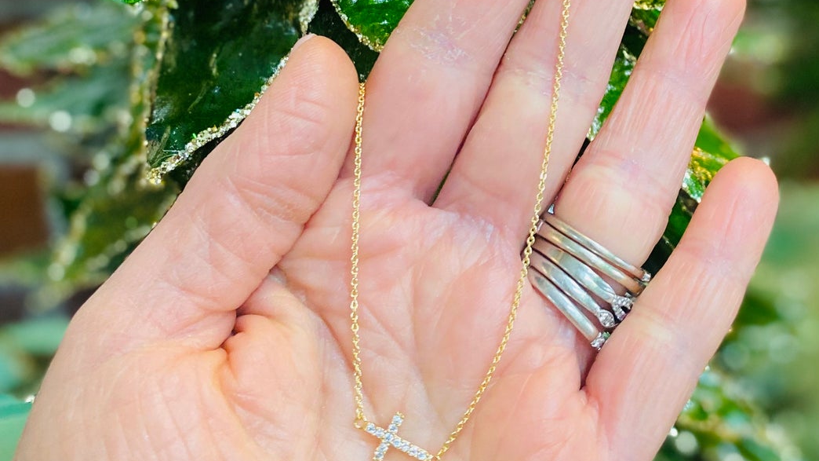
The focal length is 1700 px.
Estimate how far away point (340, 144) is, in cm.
34.1
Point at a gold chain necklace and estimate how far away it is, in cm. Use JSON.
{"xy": [524, 262], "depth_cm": 35.2}
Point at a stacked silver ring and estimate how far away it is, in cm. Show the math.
Location: (584, 279)
Endpoints: (539, 228), (620, 321)
Size in pixels = √((620 - 539)² + (321 - 228)²) = 123 px
Actual size ≈ 2.5 cm
Distance = focal length · actual size / size in pixels = 1700 · 2.5 / 123 = 34.6 cm
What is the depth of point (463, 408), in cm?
35.2
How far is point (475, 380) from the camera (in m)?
0.353
